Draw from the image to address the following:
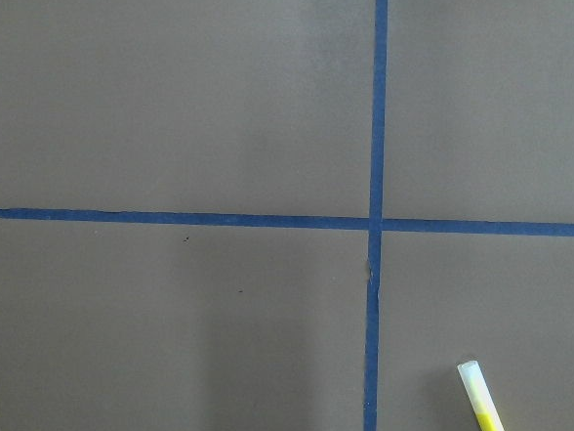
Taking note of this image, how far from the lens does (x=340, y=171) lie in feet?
1.239

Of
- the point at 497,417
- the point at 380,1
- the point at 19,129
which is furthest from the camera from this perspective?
the point at 19,129

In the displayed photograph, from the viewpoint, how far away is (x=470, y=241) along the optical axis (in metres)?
0.362

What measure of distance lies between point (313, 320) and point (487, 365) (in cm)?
14.0

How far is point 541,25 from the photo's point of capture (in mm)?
366

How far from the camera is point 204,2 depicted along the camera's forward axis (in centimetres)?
40.0

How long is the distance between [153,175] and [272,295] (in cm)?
14.8

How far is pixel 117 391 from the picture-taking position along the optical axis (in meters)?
0.389

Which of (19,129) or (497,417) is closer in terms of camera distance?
(497,417)

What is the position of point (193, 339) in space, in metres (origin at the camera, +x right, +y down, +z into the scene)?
(-0.079, 0.105, 0.384)

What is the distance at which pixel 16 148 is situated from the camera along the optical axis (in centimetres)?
41.3

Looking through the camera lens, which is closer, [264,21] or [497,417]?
[497,417]

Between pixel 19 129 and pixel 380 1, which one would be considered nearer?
pixel 380 1

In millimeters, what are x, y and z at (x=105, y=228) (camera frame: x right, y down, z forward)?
(-160, 11, 399)

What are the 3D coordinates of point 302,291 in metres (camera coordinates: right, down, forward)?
(0.013, 0.063, 0.376)

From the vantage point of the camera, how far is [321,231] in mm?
377

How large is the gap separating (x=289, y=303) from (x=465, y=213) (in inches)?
6.31

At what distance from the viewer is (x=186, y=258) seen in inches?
15.31

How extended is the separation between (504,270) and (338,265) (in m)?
0.130

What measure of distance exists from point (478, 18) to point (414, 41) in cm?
5.5

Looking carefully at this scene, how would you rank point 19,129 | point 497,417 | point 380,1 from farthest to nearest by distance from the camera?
1. point 19,129
2. point 380,1
3. point 497,417

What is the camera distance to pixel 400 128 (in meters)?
0.374

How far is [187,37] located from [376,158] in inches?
7.81
